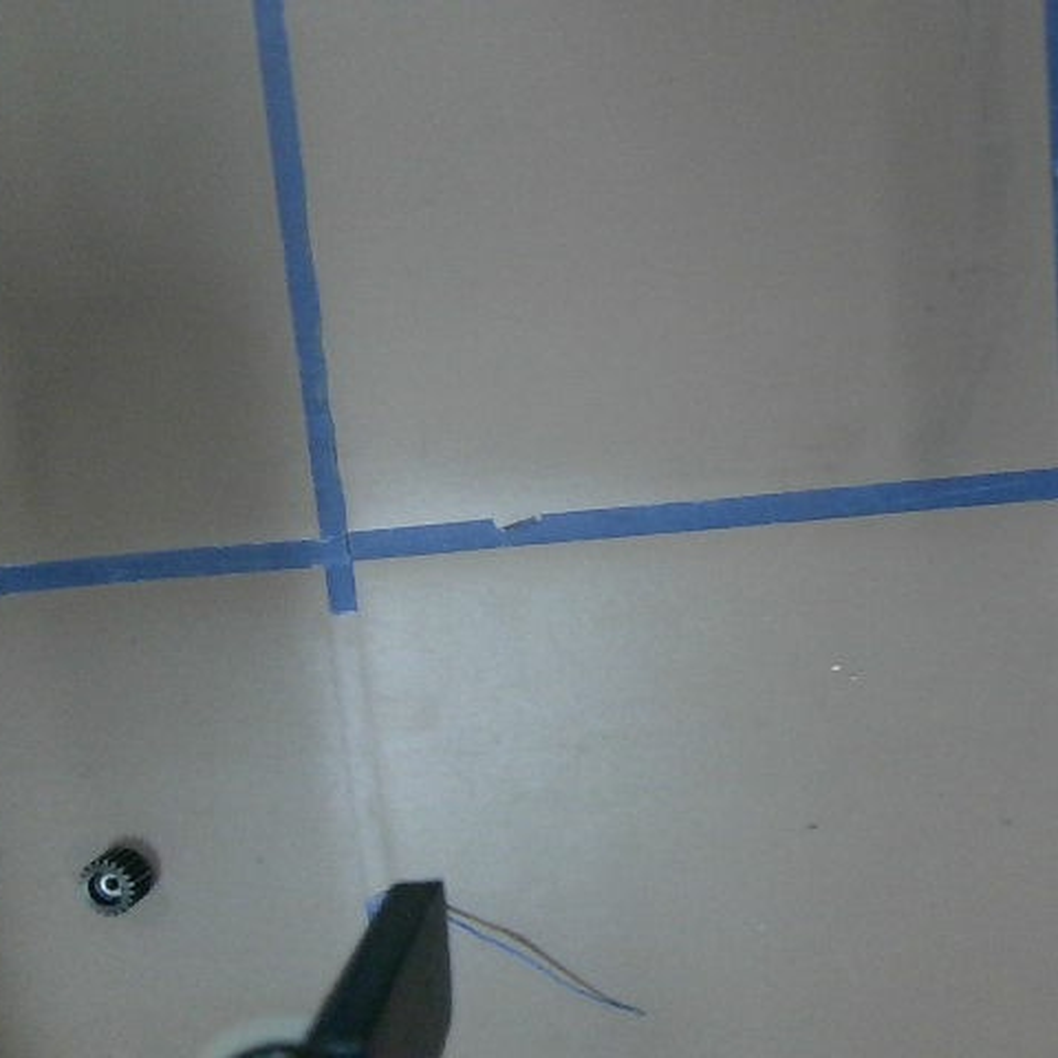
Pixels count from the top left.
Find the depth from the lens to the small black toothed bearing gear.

0.365 m.

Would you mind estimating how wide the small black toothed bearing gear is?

0.024 m.

